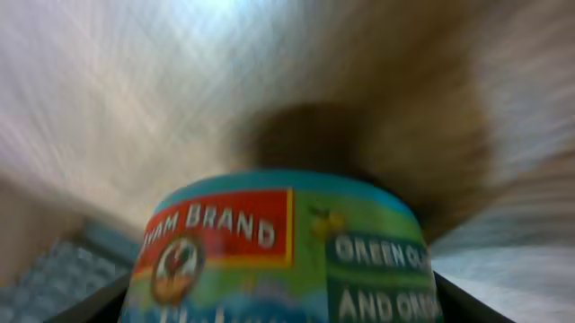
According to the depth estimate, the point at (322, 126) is 6 cm from the camera.
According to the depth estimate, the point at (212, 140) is 9 cm from the camera.
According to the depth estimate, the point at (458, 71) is 4 cm from the camera.
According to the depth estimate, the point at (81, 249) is 42 cm from the camera.
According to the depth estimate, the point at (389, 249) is 5 cm from the camera.
